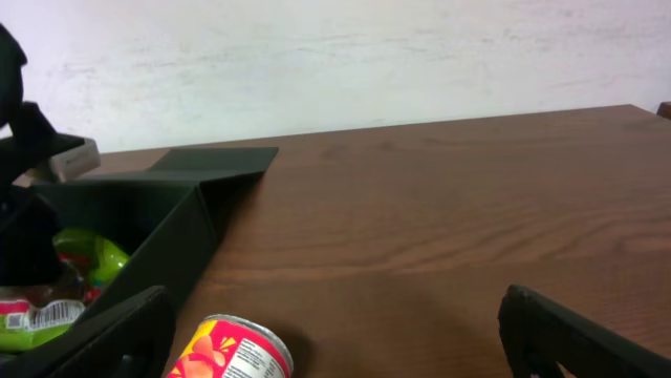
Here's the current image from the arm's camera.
Find the depth of pixel (191, 275). In cm, please.
32.0
Find the depth of pixel (28, 60). In cm, please.
54.1
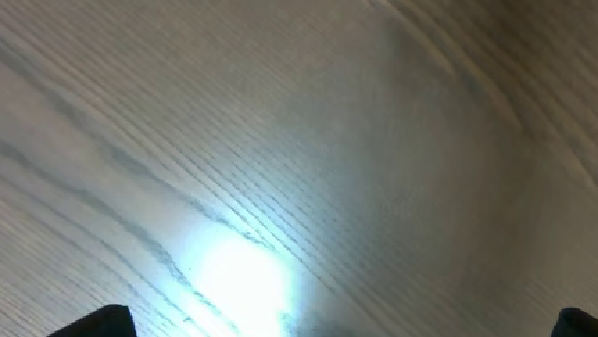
Find the depth of pixel (514, 228). In cm, please.
32.1
Find the depth of pixel (400, 15). In cm, please.
31.5
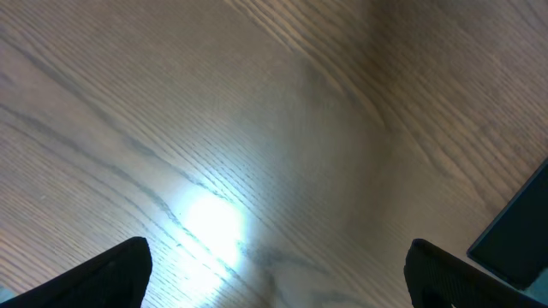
Find the depth of pixel (430, 109). In cm, please.
32.6
Find the depth of pixel (467, 271). In cm, please.
6.9
